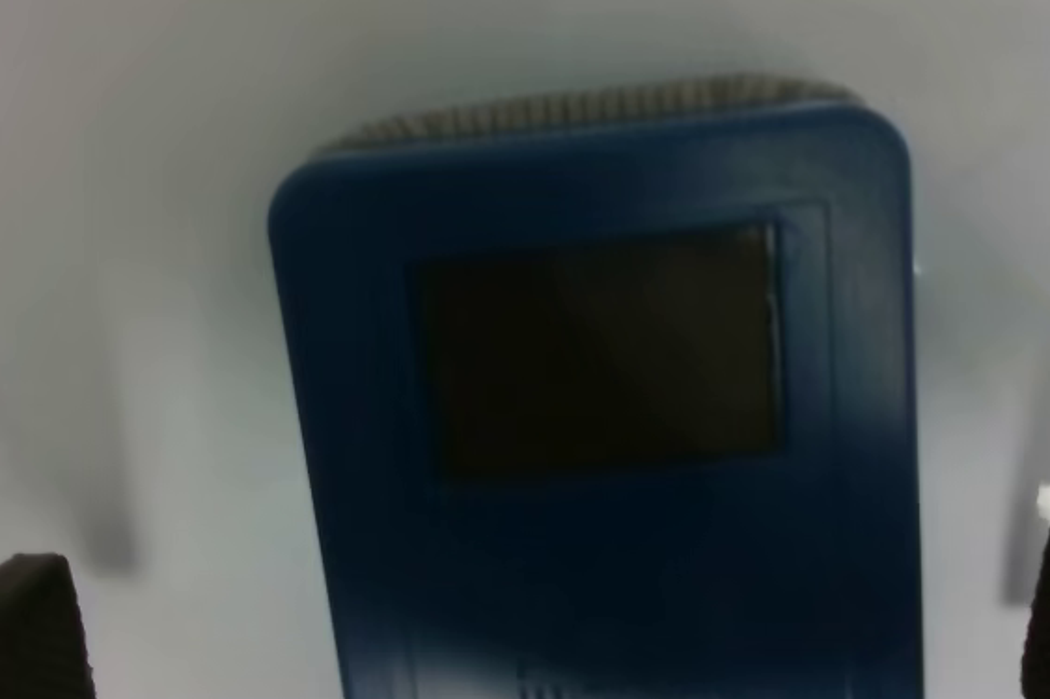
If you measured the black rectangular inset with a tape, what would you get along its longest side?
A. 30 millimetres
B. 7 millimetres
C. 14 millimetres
A. 30 millimetres

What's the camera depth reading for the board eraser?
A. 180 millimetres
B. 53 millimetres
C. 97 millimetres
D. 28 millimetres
C. 97 millimetres

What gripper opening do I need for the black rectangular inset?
20 millimetres.

